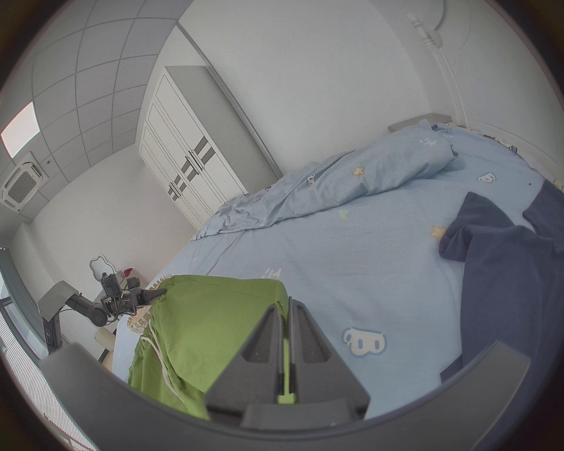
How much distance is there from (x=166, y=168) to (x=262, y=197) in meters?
1.79

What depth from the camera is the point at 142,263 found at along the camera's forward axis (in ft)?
7.60

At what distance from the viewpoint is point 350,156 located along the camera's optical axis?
1.601 ft

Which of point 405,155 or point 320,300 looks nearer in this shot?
point 320,300

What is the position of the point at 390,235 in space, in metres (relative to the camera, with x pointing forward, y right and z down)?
(0.235, 0.196, 0.018)

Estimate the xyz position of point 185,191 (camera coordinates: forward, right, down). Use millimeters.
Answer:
(1761, -1243, -441)

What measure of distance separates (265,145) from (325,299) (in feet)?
5.34

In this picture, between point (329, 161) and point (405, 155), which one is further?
point (329, 161)

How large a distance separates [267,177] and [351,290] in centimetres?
149.5

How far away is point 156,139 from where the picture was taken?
1.36m

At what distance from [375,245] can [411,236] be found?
65mm

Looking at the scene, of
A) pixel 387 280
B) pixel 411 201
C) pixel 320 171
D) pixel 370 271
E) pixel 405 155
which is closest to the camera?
pixel 387 280

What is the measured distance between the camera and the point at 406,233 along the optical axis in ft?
0.71

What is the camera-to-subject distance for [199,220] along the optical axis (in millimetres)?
2089

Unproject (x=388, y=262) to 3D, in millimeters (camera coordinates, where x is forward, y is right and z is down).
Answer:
(200, 165, 57)

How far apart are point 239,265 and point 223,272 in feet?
0.22

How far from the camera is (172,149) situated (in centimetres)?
135.3

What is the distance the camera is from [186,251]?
1.02 m

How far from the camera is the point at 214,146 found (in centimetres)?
113.4

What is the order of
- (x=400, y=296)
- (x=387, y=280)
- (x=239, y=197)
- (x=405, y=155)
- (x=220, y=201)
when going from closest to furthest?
(x=400, y=296), (x=387, y=280), (x=405, y=155), (x=239, y=197), (x=220, y=201)

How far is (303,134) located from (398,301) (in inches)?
57.98

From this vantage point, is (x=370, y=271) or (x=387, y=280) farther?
(x=370, y=271)

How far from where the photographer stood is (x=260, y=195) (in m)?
0.92
